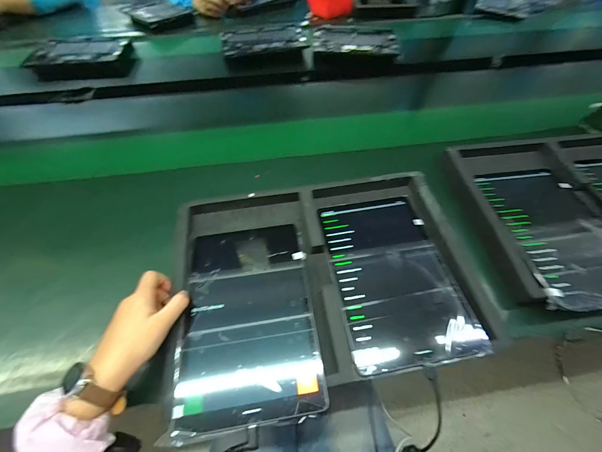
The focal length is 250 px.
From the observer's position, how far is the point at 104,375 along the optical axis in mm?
260

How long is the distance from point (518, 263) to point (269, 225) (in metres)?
0.383

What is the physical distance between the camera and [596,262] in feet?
1.180

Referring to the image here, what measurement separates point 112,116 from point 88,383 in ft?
2.675

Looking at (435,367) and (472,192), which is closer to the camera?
(435,367)

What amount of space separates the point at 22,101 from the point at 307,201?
79.3 cm

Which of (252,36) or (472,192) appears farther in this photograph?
(252,36)

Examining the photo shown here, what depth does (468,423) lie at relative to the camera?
911mm

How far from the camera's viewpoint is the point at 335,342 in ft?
1.050

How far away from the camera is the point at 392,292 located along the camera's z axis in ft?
1.161

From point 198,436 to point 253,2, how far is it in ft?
4.089

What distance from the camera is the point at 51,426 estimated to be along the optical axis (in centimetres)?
22.8

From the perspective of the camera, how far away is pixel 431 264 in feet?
1.212

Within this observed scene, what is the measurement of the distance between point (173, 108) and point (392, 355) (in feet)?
3.191

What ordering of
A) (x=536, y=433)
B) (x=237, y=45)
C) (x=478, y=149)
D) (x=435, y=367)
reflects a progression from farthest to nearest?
(x=536, y=433) > (x=237, y=45) > (x=478, y=149) > (x=435, y=367)

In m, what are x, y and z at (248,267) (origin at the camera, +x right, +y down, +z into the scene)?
(-0.166, 0.131, 0.805)

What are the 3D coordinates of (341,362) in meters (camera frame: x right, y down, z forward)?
(0.050, 0.167, 0.309)

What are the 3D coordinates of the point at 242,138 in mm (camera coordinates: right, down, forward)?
(-165, -245, 709)

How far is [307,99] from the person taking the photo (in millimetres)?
1065

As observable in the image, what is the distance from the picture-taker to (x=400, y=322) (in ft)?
1.068

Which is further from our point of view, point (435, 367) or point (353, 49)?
point (353, 49)

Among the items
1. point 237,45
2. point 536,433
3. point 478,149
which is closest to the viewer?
point 478,149

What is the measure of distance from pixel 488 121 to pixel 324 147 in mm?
407
